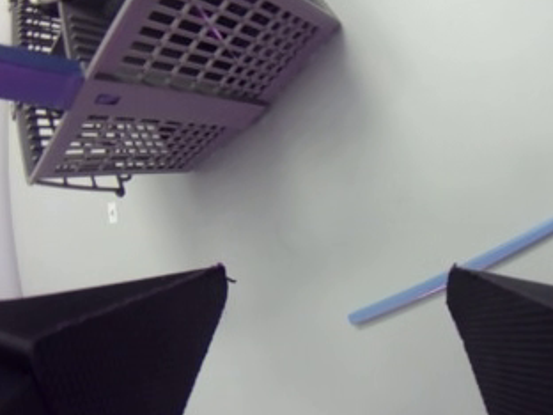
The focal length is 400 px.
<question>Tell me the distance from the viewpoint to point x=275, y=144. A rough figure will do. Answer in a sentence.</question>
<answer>That's 231 mm.</answer>
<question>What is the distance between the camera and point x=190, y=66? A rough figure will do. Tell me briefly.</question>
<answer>Roughly 167 mm.</answer>
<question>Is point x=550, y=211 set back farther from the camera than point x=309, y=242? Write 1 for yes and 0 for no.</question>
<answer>0</answer>
